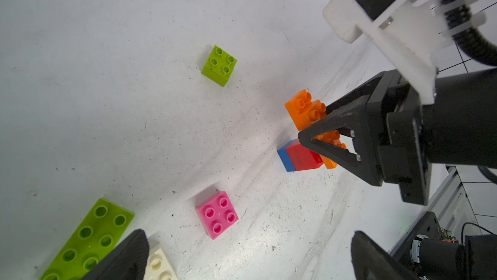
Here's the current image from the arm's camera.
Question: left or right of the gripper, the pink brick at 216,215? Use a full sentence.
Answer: To reach the pink brick at 216,215, the hand has to go left.

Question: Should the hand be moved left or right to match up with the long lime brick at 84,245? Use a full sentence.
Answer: With the gripper as reference, the long lime brick at 84,245 sits to the left.

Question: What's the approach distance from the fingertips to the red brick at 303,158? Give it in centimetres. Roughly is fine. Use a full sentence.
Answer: Ignoring sideways offset, the red brick at 303,158 is ahead of the fingertips along the tool axis by 13 cm.

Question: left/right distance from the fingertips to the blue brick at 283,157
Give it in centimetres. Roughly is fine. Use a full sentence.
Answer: To line the gripper up with the blue brick at 283,157, it needs to move 4 cm right.

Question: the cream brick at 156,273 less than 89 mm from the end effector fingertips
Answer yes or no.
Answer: No.

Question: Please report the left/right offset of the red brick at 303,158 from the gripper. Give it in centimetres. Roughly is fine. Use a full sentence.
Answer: Measured left/right from the fingertips, the red brick at 303,158 sits 6 cm right.

